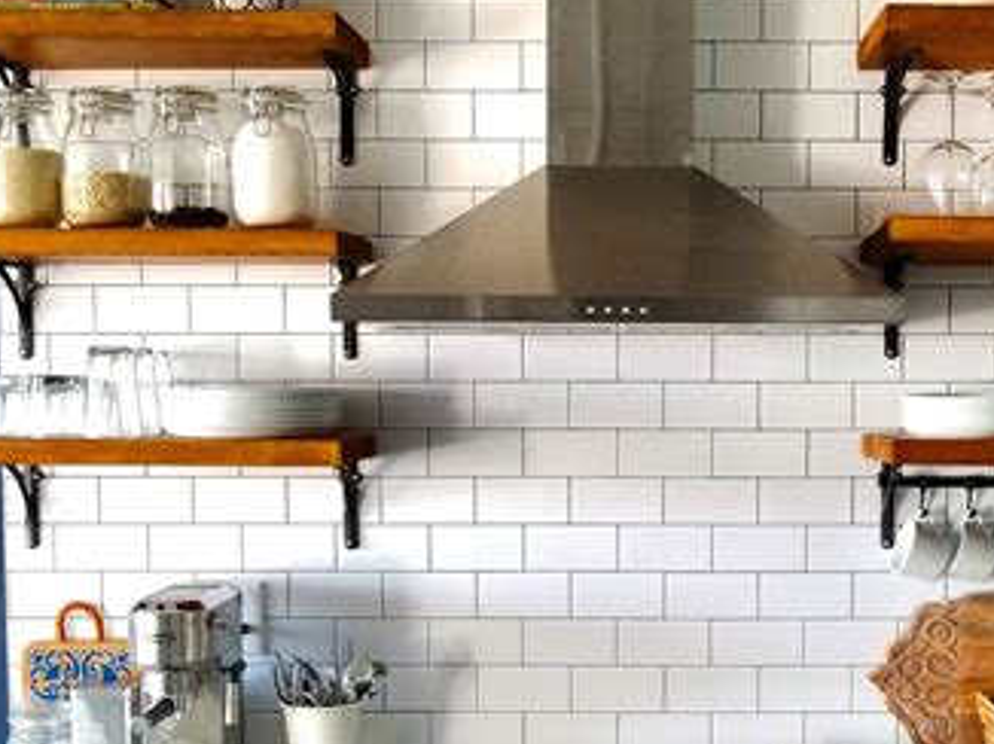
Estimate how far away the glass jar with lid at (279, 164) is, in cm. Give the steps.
Edge pixels: (275, 85), (274, 227)
Physical span ≈ 25.1 cm
Span in pixels = √((275 − 274)² + (227 − 85)²) = 142 px
Focal length ≈ 1080 px
Distance from the camera = focal length × physical span / span in pixels = 1080 × 25.1 / 142 = 190.9 cm
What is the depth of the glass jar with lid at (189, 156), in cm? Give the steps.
Edge pixels: (189, 85), (190, 227)
Physical span ≈ 25.8 cm
Span in pixels = √((190 − 189)² + (227 − 85)²) = 142 px
Distance from the camera = focal length × physical span / span in pixels = 1080 × 25.8 / 142 = 196.2 cm
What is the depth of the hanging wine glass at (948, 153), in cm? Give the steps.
Edge pixels: (958, 75), (944, 211)
Physical span ≈ 25.7 cm
Span in pixels = √((958 − 944)² + (211 − 75)²) = 137 px
Distance from the camera = focal length × physical span / span in pixels = 1080 × 25.7 / 137 = 202.6 cm
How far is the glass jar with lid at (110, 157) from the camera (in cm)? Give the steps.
Edge pixels: (106, 88), (105, 227)
Physical span ≈ 25.1 cm
Span in pixels = √((106 − 105)² + (227 − 88)²) = 139 px
Distance from the camera = focal length × physical span / span in pixels = 1080 × 25.1 / 139 = 195.0 cm
